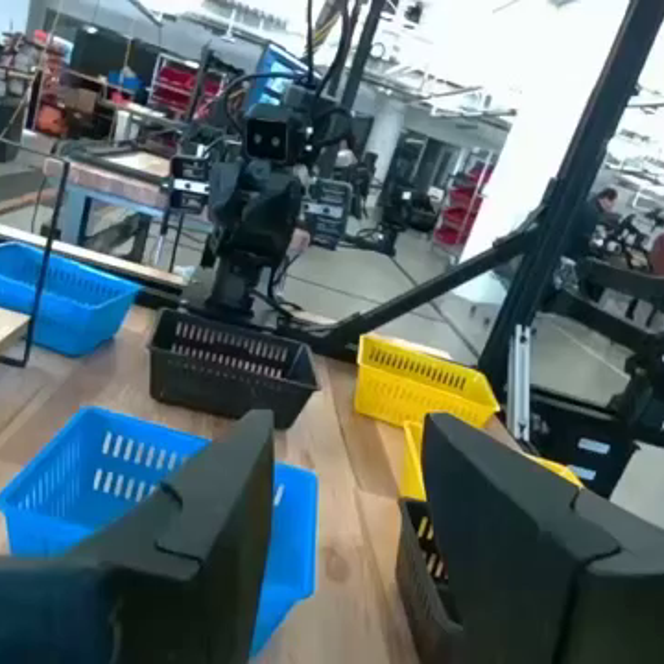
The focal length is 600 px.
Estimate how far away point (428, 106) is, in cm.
381.8
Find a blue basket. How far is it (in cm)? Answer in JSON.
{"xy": [93, 321], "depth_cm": 56.0}
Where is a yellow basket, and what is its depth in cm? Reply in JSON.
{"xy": [414, 386], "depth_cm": 62.8}
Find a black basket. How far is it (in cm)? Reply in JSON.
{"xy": [229, 369], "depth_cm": 52.5}
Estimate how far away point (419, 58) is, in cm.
382.6
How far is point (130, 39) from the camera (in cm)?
368.8
